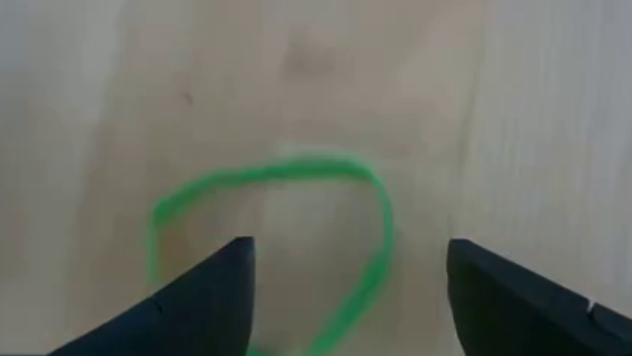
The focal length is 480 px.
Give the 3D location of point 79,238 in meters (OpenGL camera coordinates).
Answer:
(-0.062, -0.016, -0.121)

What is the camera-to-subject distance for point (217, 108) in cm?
12.2

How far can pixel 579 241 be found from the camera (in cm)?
11.3

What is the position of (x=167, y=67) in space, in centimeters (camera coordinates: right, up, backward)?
(-3.9, 2.9, -12.4)

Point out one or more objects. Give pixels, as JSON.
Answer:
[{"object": "green rubber band", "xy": [275, 260]}]

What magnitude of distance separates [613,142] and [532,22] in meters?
0.034

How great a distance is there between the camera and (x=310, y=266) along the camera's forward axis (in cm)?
11.6

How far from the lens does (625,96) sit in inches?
4.56

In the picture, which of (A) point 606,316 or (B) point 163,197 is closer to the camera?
(A) point 606,316

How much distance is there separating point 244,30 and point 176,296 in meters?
0.076

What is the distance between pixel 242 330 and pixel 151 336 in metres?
0.032

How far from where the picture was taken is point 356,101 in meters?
0.120

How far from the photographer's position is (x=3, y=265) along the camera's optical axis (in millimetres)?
121

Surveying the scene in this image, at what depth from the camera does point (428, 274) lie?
11.4 centimetres

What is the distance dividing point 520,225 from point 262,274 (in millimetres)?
62

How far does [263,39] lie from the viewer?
0.123 m

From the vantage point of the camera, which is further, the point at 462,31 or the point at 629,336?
the point at 462,31
